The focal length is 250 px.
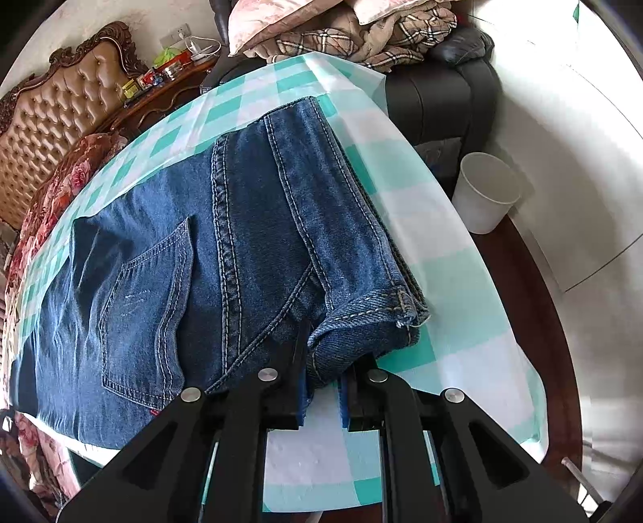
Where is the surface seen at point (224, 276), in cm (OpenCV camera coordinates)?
(-5.6, 0.5, 13.3)

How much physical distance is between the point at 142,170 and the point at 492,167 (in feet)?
3.13

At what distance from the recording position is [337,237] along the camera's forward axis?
12.1 centimetres

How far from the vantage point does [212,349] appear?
4.76 inches

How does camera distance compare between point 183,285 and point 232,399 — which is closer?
point 232,399

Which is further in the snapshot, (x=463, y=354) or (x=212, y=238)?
(x=212, y=238)

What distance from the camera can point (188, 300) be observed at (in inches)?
5.31

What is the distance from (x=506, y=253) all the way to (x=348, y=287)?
91.3 centimetres

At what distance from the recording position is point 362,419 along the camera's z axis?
64 mm

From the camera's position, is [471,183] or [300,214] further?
[471,183]

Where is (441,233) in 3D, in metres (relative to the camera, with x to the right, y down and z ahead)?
(0.073, -0.021, 0.141)

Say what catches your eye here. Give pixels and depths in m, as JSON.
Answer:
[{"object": "white cup", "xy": [484, 197], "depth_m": 0.615}, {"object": "black sofa", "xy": [437, 100], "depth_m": 0.503}, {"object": "jeans", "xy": [225, 241], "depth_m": 0.139}, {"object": "back pocket", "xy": [148, 305], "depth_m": 0.141}, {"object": "checked tablecloth", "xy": [434, 250], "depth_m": 0.137}]

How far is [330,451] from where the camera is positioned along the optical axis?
103mm

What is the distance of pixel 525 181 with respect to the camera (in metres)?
0.59

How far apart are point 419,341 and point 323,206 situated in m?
0.09

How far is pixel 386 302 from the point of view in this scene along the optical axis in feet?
0.31

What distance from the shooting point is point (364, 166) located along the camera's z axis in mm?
172

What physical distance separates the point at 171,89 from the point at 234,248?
3.525ft
